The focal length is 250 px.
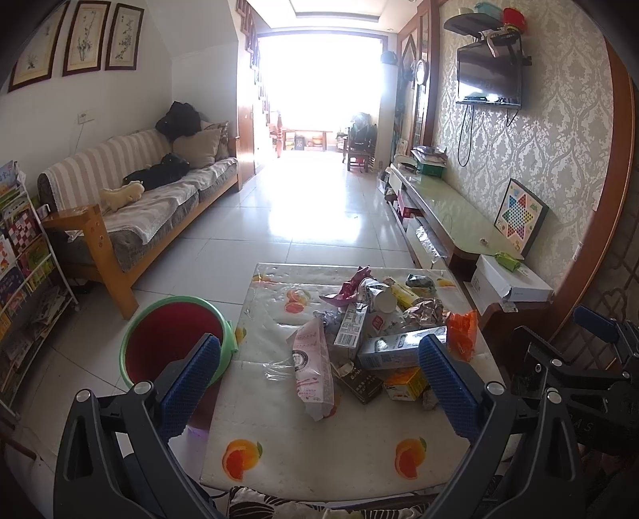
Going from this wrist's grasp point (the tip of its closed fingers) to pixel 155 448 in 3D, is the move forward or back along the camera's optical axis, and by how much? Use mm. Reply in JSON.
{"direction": "back", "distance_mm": 91}

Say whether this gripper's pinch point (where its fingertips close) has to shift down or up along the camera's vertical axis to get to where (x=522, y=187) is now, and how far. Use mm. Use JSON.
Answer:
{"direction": "up", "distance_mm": 421}

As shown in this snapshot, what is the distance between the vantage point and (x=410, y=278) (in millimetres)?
568

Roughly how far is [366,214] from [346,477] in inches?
78.70

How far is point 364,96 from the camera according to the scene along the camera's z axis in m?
3.246

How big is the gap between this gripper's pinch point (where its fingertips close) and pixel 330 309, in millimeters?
397

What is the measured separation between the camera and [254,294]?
1.795ft

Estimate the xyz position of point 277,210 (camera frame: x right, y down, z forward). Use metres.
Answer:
(-0.362, -0.501, 2.038)

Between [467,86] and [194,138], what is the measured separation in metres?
2.256

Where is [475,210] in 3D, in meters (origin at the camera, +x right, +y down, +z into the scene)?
(0.947, -0.356, 1.256)

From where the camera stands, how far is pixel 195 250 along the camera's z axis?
1475 mm

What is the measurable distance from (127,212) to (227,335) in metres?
1.261

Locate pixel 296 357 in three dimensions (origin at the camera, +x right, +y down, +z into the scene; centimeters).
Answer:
(-3.6, 13.4, 35.6)

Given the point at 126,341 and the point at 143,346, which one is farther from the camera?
the point at 143,346

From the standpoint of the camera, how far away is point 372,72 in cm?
268.9

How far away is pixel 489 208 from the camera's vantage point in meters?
1.169

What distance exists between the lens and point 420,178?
1709 millimetres

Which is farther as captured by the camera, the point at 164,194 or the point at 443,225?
the point at 164,194

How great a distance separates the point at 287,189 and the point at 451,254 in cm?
196.4

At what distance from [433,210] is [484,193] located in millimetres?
439

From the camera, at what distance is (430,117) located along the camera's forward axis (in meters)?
1.828

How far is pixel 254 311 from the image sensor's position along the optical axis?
50.5 centimetres

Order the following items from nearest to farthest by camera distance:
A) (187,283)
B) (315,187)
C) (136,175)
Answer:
(187,283) → (136,175) → (315,187)

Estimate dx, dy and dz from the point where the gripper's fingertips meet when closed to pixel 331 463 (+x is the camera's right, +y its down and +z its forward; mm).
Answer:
(16, 239, 135)

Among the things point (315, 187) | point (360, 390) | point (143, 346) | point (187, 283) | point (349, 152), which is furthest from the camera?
point (349, 152)

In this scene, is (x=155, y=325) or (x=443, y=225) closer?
(x=155, y=325)

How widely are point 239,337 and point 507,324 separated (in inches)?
32.51
